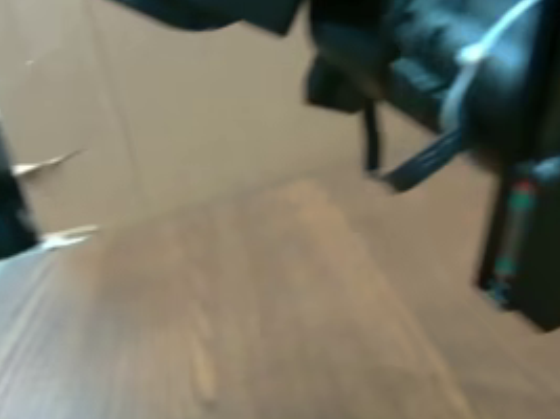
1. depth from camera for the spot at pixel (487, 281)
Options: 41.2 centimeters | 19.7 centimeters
19.7 centimeters
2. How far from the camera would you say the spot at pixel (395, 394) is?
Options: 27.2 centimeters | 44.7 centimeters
44.7 centimeters
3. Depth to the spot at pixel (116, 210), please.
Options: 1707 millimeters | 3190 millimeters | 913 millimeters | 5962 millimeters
913 millimeters
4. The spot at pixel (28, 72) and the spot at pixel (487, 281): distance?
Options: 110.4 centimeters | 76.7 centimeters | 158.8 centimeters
76.7 centimeters
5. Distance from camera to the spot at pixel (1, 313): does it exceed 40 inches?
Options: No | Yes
No
